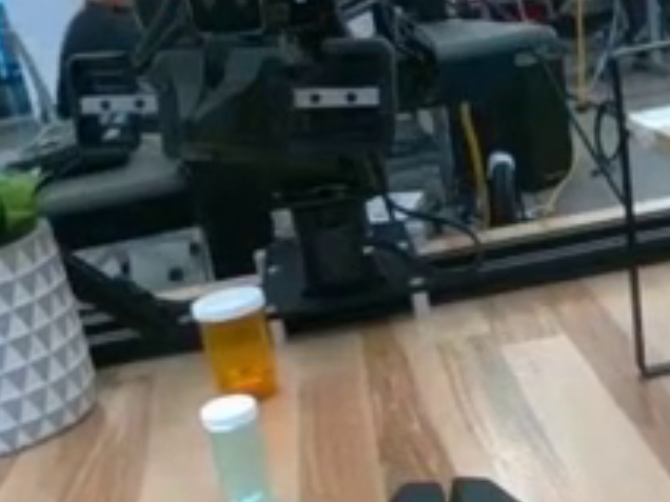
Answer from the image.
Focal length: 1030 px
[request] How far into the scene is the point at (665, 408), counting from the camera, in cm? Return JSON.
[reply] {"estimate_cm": 48}
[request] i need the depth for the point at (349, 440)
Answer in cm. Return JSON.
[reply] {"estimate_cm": 50}
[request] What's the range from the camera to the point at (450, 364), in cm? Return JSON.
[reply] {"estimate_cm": 57}
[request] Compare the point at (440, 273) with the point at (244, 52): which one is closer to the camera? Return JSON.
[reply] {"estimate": "point at (244, 52)"}
